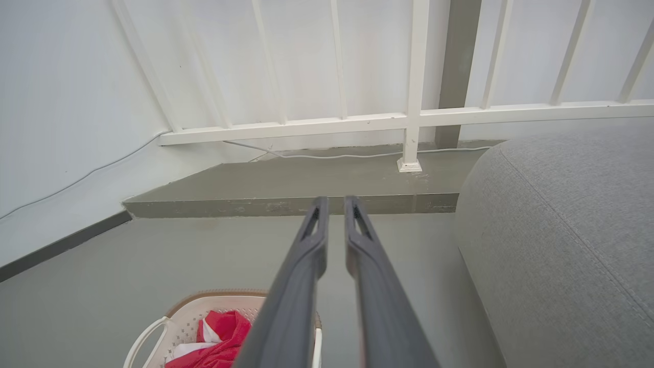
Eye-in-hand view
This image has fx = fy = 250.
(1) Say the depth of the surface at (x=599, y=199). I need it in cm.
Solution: 25.2 cm
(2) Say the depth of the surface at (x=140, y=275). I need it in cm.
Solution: 67.4 cm
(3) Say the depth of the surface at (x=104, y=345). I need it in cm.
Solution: 51.9 cm
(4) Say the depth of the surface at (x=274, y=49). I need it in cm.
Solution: 87.4 cm
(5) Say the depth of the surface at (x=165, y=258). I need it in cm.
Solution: 71.3 cm
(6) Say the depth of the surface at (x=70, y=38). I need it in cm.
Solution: 62.4 cm
